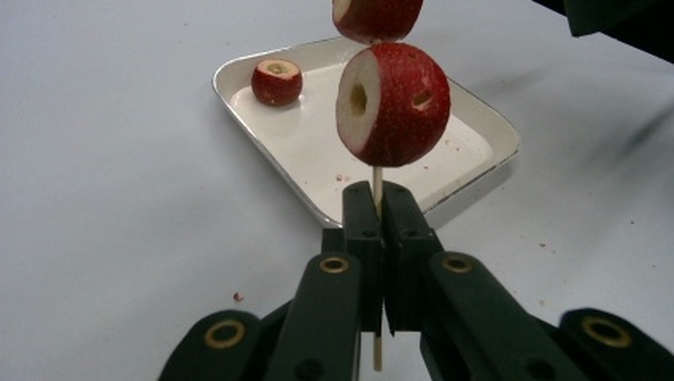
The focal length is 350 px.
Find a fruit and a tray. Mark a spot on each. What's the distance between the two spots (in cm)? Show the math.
Fruit: pixel (395, 100), depth ≈ 7.0 cm
Tray: pixel (291, 130), depth ≈ 20.3 cm
Offset across the image ≈ 4.1 cm
Depth offset = 20.3 − 7.0 = 13.3 cm
Straight-line distance = √(offset across the image² + depth offset²) = √(4.1² + 13.3²) = 13.9 cm
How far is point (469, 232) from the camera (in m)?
0.178
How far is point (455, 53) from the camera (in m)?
0.318
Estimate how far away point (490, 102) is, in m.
0.269
